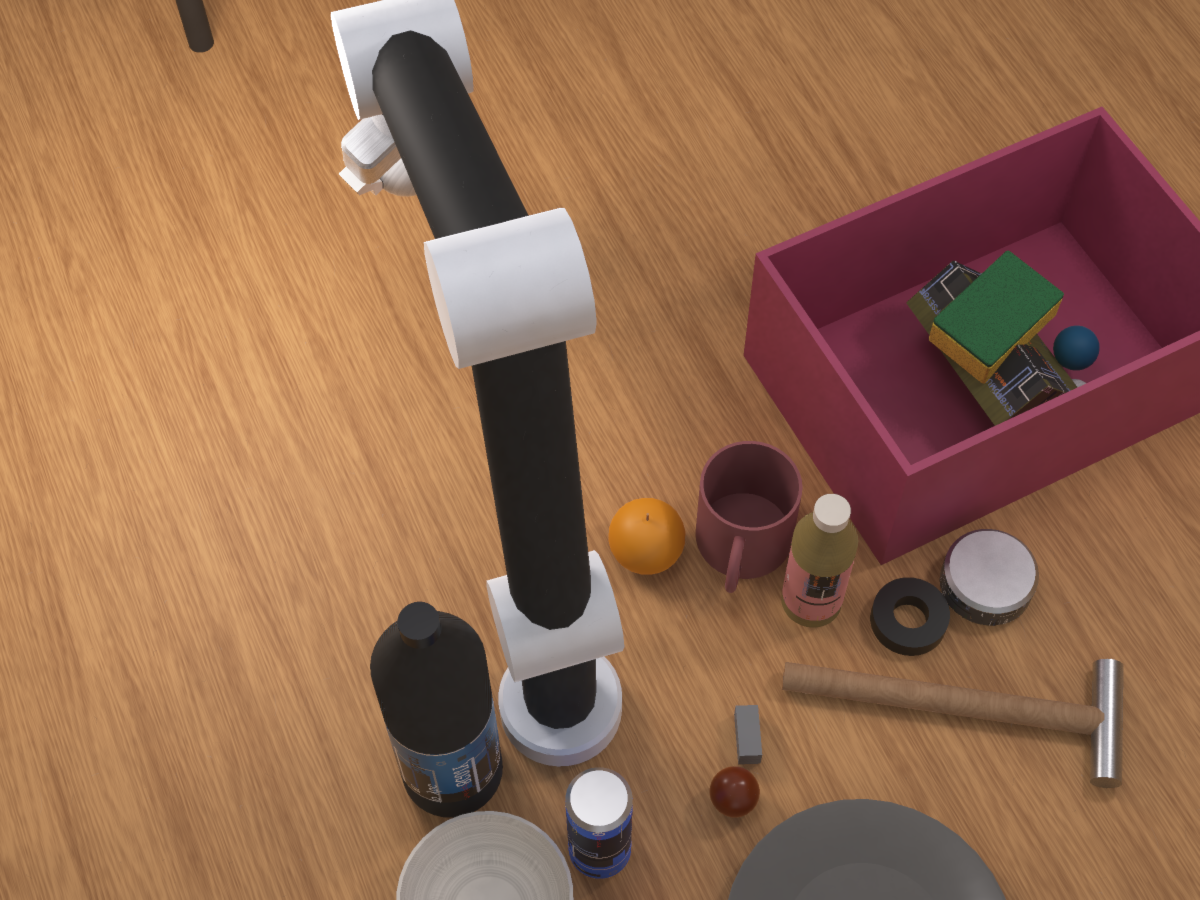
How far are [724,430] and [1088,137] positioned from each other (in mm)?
452

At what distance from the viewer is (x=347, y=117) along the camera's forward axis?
6.227 feet

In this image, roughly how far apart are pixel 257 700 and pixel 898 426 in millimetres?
656

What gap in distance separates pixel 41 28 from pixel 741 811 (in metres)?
1.179

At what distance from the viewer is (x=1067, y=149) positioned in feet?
5.573

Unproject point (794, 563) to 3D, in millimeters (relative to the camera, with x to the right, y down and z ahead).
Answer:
(168, 98, 1517)

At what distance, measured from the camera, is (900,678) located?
5.083 ft

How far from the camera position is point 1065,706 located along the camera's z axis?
1.530 meters

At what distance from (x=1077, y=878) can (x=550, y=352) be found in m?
0.705

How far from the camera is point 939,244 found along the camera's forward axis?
1.731 metres

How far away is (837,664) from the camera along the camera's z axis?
62.08 inches

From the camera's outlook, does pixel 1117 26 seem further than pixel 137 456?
Yes

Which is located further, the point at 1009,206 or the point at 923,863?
the point at 1009,206

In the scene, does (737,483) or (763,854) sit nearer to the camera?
(763,854)

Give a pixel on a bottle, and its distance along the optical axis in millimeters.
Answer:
(820, 563), 1487 millimeters

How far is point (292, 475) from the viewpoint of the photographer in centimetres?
167.7

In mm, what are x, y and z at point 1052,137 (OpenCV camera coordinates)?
(429, -296, 1665)

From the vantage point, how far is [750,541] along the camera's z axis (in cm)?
155.4

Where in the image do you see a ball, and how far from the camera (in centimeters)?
(734, 791), 147.5 centimeters
